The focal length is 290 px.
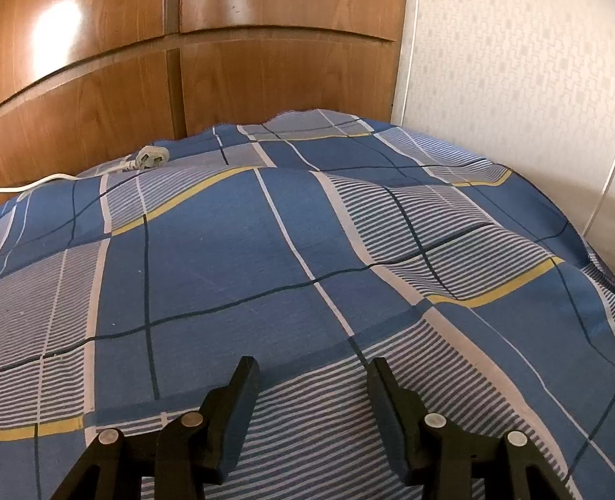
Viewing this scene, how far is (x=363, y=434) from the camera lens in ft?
0.312

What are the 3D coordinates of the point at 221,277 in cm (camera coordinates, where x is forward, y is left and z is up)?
(16.3, 5.0, -1.5)

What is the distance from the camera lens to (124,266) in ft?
0.553

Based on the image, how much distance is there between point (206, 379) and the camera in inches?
4.43

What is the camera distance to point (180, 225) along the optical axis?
0.199 m

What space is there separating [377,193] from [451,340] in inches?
4.41

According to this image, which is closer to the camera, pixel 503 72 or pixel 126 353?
pixel 126 353

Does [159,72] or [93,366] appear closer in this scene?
[93,366]

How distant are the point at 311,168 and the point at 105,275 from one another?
0.696 ft

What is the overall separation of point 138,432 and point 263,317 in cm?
8.3

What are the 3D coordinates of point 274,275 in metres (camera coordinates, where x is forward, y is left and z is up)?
(0.166, 0.019, -0.015)

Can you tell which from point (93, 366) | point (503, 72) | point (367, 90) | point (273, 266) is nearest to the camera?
point (93, 366)

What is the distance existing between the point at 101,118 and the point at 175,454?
44.5 cm

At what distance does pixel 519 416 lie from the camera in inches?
2.83

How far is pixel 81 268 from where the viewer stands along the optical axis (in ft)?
0.543

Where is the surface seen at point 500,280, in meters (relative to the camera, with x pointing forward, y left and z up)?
(0.161, -0.128, -0.016)

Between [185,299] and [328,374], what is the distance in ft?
0.286

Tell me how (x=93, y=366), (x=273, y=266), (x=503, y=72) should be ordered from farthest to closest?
(x=503, y=72) → (x=273, y=266) → (x=93, y=366)

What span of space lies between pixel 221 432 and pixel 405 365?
8.7 cm

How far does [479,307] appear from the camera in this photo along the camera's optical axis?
0.491 ft

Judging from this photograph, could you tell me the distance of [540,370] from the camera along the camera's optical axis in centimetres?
11.0

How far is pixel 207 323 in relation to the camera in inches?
5.41

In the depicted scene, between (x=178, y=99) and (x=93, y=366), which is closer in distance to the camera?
(x=93, y=366)
